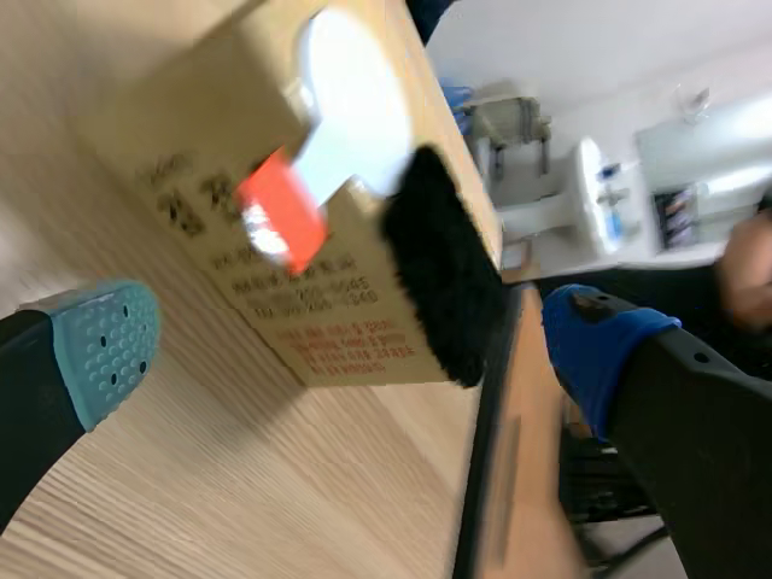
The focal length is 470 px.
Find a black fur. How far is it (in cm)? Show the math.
Position in the image: (449, 276)
Edge pixels: (404, 176), (484, 356)
Size in pixels = √((484 - 404)² + (356 - 176)²) = 197 px
Real size ≈ 9.3 cm
Distance from the camera = focal length × real size / size in pixels = 470 × 9.3 / 197 = 22.2 cm
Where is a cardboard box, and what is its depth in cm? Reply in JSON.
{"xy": [191, 129], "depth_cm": 16.3}
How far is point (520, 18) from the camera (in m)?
1.626
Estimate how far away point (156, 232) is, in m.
0.215
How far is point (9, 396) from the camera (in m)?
0.071
